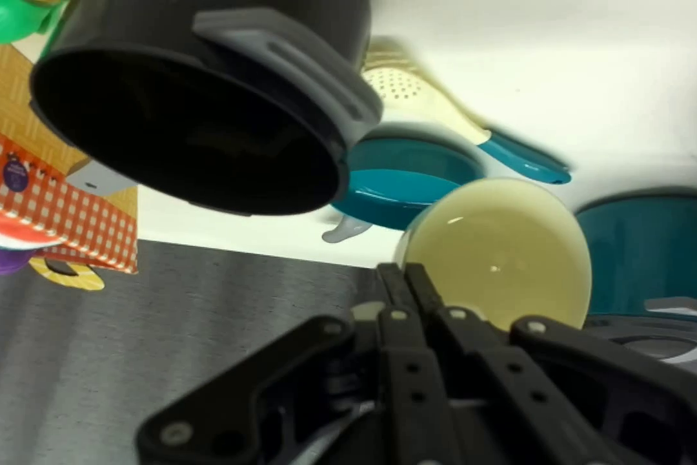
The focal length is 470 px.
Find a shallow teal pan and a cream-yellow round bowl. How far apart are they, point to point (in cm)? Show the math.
Shallow teal pan: at (405, 186), depth ≈ 34.9 cm
Cream-yellow round bowl: at (503, 252), depth ≈ 18.8 cm
Offset across the image ≈ 4.2 cm
Depth offset = 34.9 − 18.8 = 16.1 cm
Straight-line distance = √(offset across the image² + depth offset²) = √(4.2² + 16.1²) = 16.6 cm
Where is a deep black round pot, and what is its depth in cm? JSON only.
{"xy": [134, 29], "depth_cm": 12.5}
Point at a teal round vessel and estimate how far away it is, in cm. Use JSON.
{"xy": [657, 252], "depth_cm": 28.5}
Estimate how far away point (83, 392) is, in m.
1.099
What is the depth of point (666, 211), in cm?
29.3
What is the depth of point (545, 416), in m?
0.083
